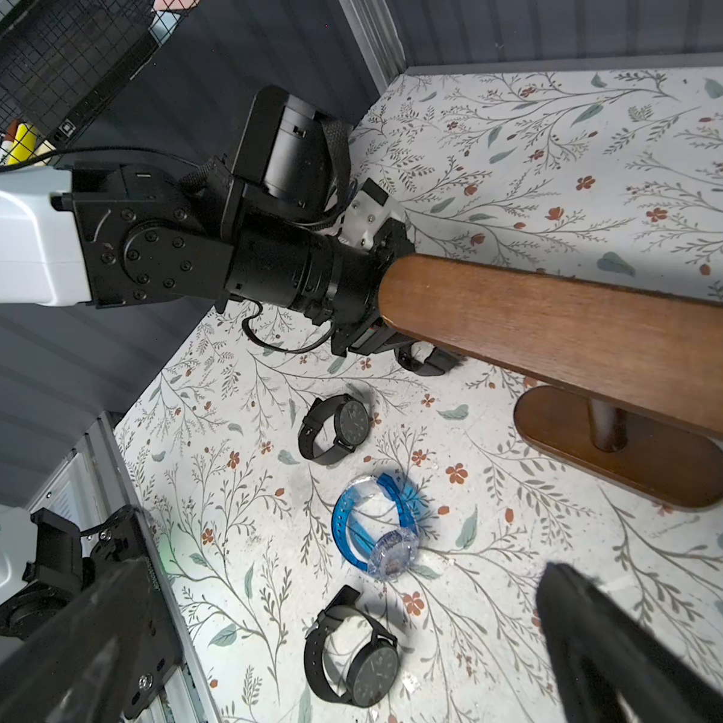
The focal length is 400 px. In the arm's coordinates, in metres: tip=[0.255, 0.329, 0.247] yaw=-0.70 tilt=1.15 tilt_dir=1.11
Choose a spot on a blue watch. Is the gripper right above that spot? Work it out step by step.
Blue watch: pixel (378, 519)
Going straight down, the gripper lands at: (519, 641)
Gap right in the image ≈ -0.097 m
Gap up in the image ≈ 0.083 m
Image right, in the arm's axes = (cos(yaw), sin(yaw)) = (cos(-0.70), sin(-0.70)) = (0.765, -0.644)
Image up, in the arm's axes = (-sin(yaw), cos(yaw)) = (0.644, 0.765)
Move = gap right * image right + gap up * image up = -0.097 * (0.765, -0.644) + 0.083 * (0.644, 0.765) = (-0.021, 0.126) m
New position = tip + move = (0.255, 0.329) + (-0.021, 0.126) = (0.234, 0.455) m
Length of the move = sqrt((-0.021)^2 + 0.126^2) = 0.128 m
Lined up (within 0.02 m)? 0.128 >= 0.02, so no
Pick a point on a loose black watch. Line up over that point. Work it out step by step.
Loose black watch: pixel (337, 429)
Going straight down, the gripper lands at: (519, 641)
Gap right in the image ≈ -0.118 m
Gap up in the image ≈ 0.151 m
Image right, in the arm's axes = (cos(yaw), sin(yaw)) = (cos(-0.70), sin(-0.70)) = (0.765, -0.644)
Image up, in the arm's axes = (-sin(yaw), cos(yaw)) = (0.644, 0.765)
Move = gap right * image right + gap up * image up = -0.118 * (0.765, -0.644) + 0.151 * (0.644, 0.765) = (0.007, 0.192) m
New position = tip + move = (0.255, 0.329) + (0.007, 0.192) = (0.262, 0.521) m
Length of the move = sqrt(0.007^2 + 0.192^2) = 0.192 m
Already lined up (within 0.02 m)? 0.192 >= 0.02, so no
